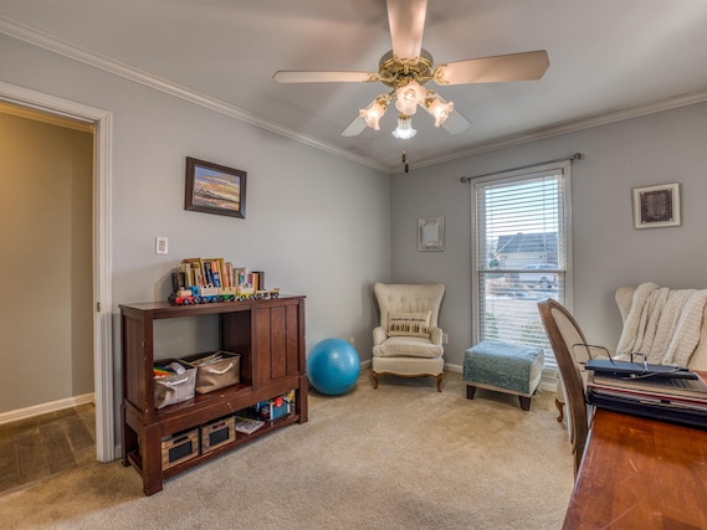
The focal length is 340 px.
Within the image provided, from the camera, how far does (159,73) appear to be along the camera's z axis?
90.5 inches

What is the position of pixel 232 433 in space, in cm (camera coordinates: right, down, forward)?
(-78, 111, 223)

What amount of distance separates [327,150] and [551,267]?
251cm

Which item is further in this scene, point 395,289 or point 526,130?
point 395,289

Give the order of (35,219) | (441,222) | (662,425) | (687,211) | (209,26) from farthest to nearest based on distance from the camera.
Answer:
(441,222) → (35,219) → (687,211) → (209,26) → (662,425)

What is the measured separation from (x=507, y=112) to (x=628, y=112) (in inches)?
38.3

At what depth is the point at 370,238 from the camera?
4.09 metres

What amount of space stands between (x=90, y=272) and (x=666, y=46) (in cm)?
464

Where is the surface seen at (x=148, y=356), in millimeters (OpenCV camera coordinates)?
(-1104, 497, 1864)

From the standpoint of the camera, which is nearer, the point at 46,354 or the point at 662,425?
the point at 662,425

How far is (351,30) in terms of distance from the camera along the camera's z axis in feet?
6.08

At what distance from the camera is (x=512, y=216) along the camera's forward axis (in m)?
3.35

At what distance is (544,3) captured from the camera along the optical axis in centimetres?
163

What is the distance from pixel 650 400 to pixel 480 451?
155cm

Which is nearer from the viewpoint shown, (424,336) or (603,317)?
(603,317)

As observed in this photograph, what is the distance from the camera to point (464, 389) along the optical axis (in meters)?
3.18

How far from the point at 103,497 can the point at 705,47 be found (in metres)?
4.23

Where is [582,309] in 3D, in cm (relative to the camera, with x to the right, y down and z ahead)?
(206, 40, 293)

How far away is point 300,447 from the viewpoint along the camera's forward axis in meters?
2.23

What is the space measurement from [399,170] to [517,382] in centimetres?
278

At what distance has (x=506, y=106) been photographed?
8.69 ft

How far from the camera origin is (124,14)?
1791 millimetres

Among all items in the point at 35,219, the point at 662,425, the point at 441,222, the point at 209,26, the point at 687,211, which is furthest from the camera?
the point at 441,222
